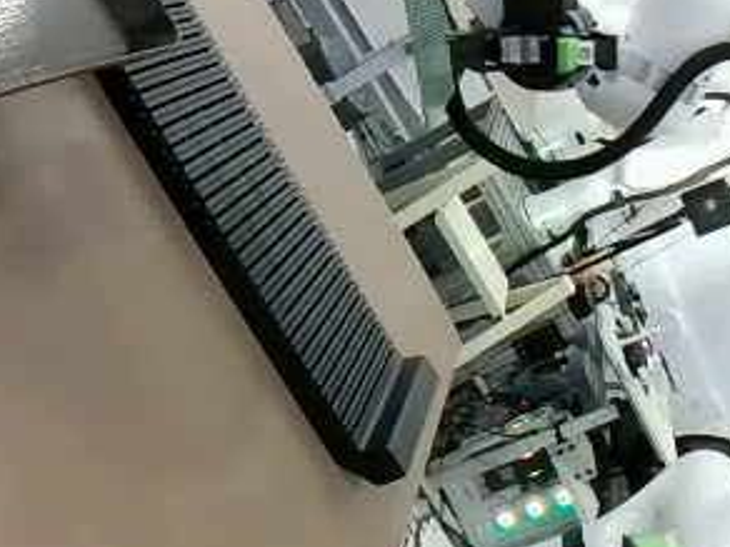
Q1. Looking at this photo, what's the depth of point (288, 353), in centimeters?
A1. 70.0 centimeters

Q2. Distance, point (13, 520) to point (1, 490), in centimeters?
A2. 1.6 centimeters

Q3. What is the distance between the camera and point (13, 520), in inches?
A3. 16.2 inches

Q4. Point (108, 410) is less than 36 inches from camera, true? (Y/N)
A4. Y

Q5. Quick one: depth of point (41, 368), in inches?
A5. 18.8 inches

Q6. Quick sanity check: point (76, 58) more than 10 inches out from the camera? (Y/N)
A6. Y

